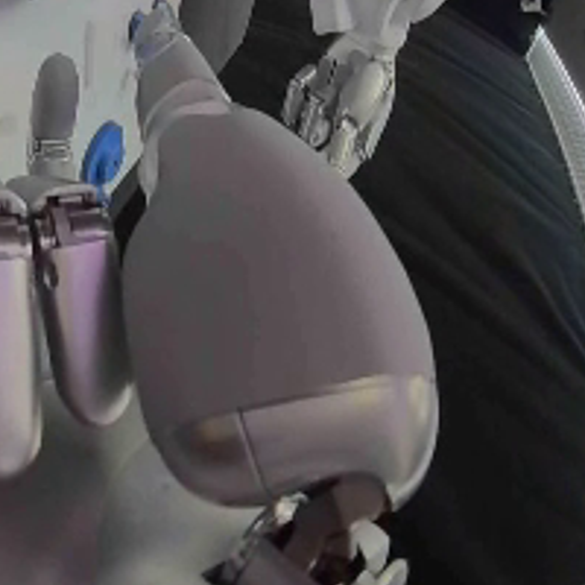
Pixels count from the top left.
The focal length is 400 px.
Taking depth into account, what's the distance between the spot at pixel (x=399, y=200) and the spot at pixel (x=355, y=92)?
A) 2.06 meters
B) 0.97 meters
Answer: B) 0.97 meters
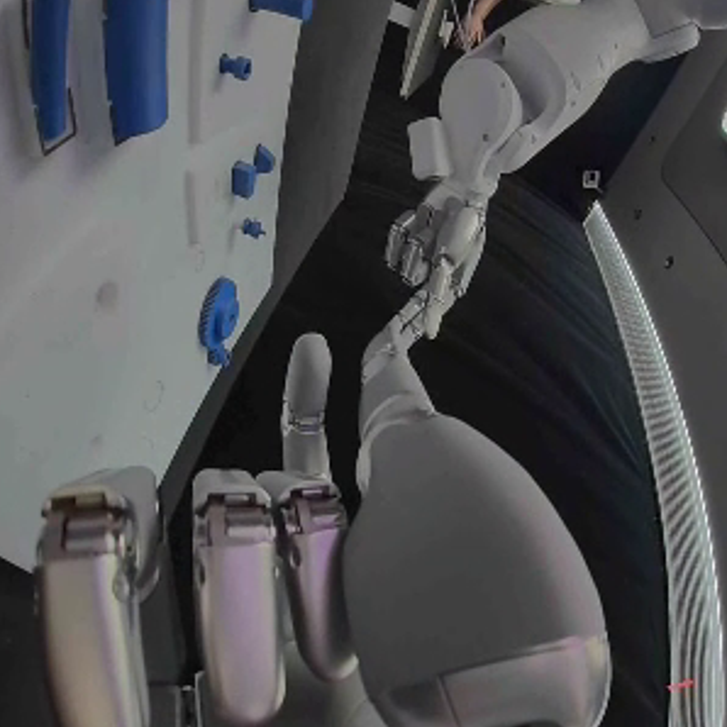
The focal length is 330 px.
Taking depth into account, what's the distance between the spot at pixel (x=508, y=406) and the spot at pixel (x=555, y=128)?
A) 0.89 meters
B) 1.29 meters
C) 1.89 meters
Answer: A) 0.89 meters
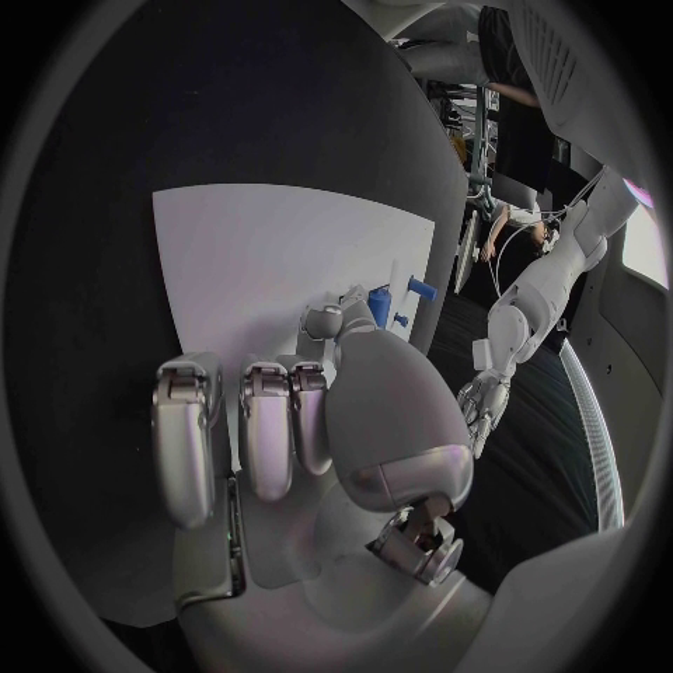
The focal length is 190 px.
Taking depth into account, what's the distance between the spot at pixel (x=187, y=211) and the spot at pixel (x=355, y=248)?
A) 0.06 meters
B) 0.09 meters
C) 0.13 meters
Answer: C) 0.13 meters
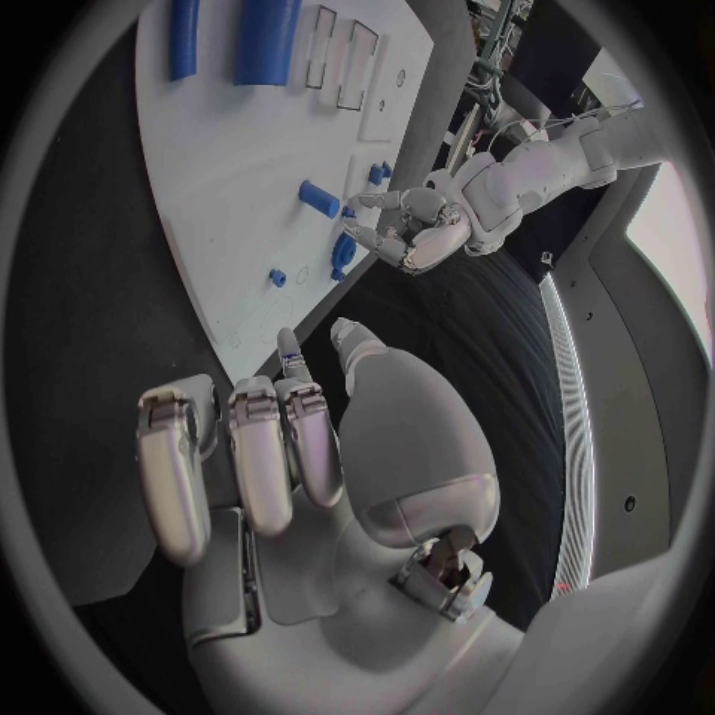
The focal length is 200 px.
Taking depth into account, what's the distance between the spot at pixel (x=402, y=313) and the spot at pixel (x=523, y=326)?
A) 1.88 meters
B) 1.26 meters
Answer: B) 1.26 meters
